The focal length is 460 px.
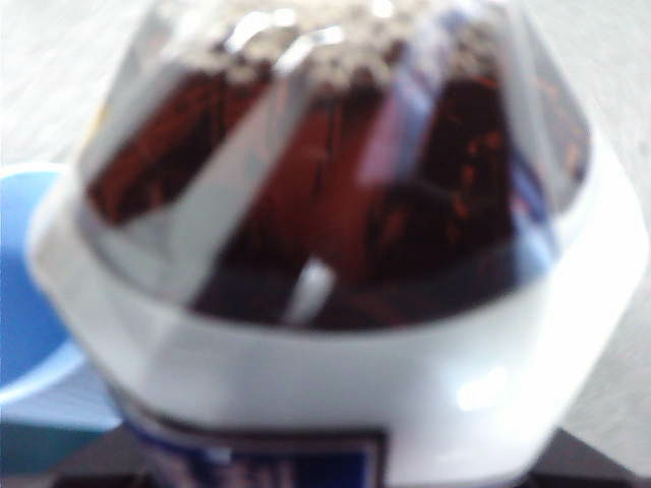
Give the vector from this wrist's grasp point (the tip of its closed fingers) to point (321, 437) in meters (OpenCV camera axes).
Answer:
(-0.006, 0.051, 0.068)

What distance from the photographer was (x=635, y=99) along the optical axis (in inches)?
13.00

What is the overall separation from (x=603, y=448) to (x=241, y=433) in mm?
172

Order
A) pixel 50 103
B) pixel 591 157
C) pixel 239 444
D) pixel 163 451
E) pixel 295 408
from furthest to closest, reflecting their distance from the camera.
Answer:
pixel 50 103 → pixel 591 157 → pixel 295 408 → pixel 239 444 → pixel 163 451

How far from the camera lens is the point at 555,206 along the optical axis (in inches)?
11.59

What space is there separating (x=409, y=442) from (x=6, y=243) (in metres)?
0.162

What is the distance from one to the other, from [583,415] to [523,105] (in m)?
0.224

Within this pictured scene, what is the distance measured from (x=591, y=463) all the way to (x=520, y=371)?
20.8 centimetres

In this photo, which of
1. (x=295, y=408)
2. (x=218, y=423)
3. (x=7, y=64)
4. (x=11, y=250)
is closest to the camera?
(x=218, y=423)

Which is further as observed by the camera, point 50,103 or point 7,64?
point 7,64

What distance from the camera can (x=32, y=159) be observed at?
11.94 inches

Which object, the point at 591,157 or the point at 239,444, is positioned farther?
the point at 591,157

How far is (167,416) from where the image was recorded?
0.082 m

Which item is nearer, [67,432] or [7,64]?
[67,432]

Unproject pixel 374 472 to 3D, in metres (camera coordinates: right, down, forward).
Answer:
(0.012, 0.066, 0.132)

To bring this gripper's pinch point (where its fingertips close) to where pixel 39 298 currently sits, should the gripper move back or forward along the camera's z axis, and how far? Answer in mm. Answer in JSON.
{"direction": "forward", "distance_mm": 75}

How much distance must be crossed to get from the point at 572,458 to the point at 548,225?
0.245 m

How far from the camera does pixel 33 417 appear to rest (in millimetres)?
144

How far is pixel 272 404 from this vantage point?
0.702ft

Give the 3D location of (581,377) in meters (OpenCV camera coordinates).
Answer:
(0.127, 0.069, 0.236)

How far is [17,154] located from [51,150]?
0.022 meters

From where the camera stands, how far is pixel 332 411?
0.710 feet

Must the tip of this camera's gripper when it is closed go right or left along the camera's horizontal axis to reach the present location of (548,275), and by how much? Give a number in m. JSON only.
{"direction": "right", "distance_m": 0.129}

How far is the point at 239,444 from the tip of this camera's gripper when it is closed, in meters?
0.043

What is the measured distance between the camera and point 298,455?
13.2 centimetres

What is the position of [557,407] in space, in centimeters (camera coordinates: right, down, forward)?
(11.1, 8.2, 22.9)

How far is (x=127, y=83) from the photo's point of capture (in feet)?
1.201
